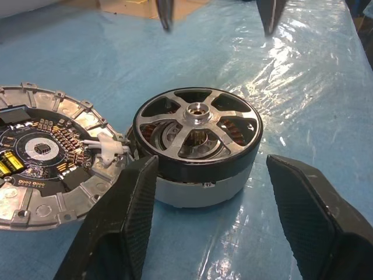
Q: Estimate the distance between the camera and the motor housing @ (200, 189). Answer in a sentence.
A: I'd estimate 141 mm.
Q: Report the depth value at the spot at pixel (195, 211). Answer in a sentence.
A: Its depth is about 164 mm.
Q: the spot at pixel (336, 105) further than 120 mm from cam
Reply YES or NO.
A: YES.
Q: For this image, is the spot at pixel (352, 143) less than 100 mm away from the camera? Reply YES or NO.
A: NO.
